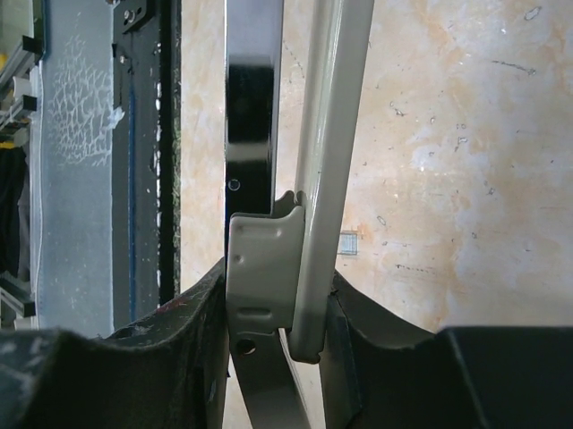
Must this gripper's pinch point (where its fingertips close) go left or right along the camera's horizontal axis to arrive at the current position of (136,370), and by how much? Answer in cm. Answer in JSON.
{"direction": "left", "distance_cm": 1.6}

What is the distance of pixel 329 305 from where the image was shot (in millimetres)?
100

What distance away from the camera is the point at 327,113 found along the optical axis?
86mm

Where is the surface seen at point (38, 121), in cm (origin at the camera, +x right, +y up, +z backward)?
(-50.4, 19.5, -70.7)

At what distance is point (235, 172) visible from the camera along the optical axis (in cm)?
10.2

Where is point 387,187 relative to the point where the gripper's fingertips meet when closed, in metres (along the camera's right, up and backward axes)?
(0.061, 0.037, -0.049)

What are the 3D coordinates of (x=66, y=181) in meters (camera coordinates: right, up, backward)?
(-0.370, 0.060, -0.586)

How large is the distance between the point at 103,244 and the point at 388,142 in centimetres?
42.0

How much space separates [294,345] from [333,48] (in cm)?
8.2

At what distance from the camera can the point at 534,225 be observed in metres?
0.150

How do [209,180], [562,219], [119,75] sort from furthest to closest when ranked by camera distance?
[119,75]
[209,180]
[562,219]

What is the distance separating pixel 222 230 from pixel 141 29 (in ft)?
0.897

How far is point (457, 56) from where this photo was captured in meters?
0.171

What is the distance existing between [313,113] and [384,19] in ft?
0.477

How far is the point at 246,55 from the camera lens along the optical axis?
0.311ft

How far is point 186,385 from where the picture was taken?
2.58 inches

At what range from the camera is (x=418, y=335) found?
0.228ft

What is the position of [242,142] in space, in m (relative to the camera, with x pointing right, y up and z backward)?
(-0.013, 0.021, -0.100)

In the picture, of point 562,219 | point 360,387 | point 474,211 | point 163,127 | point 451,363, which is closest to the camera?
point 451,363

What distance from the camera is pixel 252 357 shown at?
0.361ft

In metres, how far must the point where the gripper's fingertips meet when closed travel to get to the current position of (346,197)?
0.085

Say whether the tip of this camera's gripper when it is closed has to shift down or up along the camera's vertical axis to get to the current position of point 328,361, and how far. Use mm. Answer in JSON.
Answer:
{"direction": "down", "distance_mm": 23}

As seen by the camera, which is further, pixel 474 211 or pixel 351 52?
pixel 474 211

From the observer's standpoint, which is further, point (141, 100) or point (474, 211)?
point (141, 100)

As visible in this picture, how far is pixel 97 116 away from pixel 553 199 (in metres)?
0.529

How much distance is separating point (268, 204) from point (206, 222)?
0.750 feet
